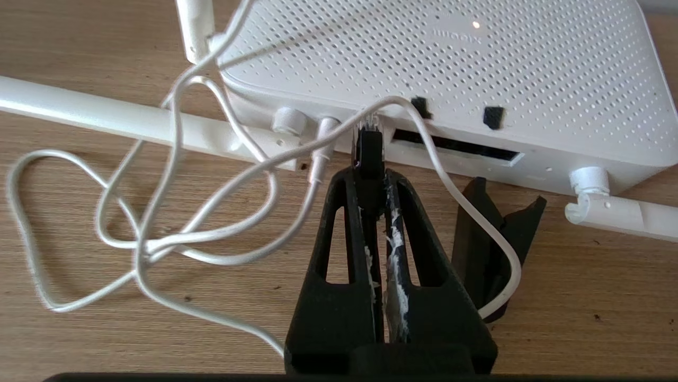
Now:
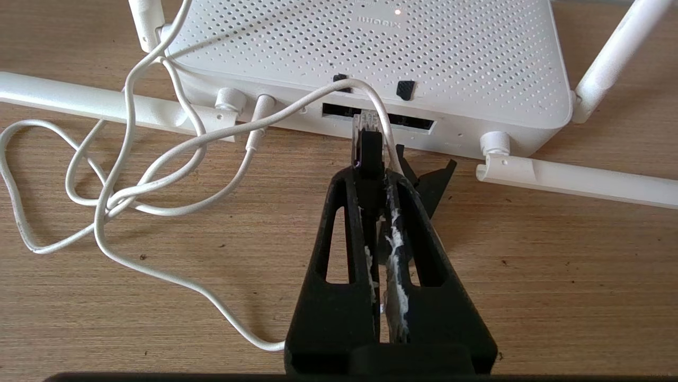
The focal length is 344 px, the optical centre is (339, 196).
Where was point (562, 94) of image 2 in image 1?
[671, 125]
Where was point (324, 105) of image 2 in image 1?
[396, 131]
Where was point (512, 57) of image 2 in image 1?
[610, 79]
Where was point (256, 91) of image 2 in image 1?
[320, 113]
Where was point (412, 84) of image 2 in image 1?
[501, 110]
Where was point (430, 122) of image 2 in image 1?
[515, 153]
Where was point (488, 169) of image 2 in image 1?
[587, 212]
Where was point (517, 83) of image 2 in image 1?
[619, 111]
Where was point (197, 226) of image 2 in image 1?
[249, 264]
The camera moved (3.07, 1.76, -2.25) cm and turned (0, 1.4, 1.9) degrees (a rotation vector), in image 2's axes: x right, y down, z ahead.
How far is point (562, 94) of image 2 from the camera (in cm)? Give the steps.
In image 1: (671, 125)
Lens distortion: small
Without the rotation = (671, 125) rotated by (0, -1.4, -1.9) degrees = (653, 116)
Parallax in x = 653 - 562 = 91 px
Pixels from centre = 653 - 339 = 314 px
Depth = (focal length * move right - pixels from centre * move ahead) / parallax = (344 * 3.07 - 314 * (-2.25)) / 91 = (1056.08 - (-706.5)) / 91 = 1762.58 / 91 = 19.4 cm
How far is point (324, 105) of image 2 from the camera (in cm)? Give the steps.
In image 1: (396, 131)
Lens distortion: small
Without the rotation = (396, 131) rotated by (0, -1.4, -1.9) degrees = (385, 130)
Parallax in x = 385 - 324 = 61 px
Pixels from centre = 385 - 339 = 46 px
Depth = (focal length * move right - pixels from centre * move ahead) / parallax = (344 * 3.07 - 46 * (-2.25)) / 61 = (1056.08 - (-103.5)) / 61 = 1159.58 / 61 = 19.0 cm
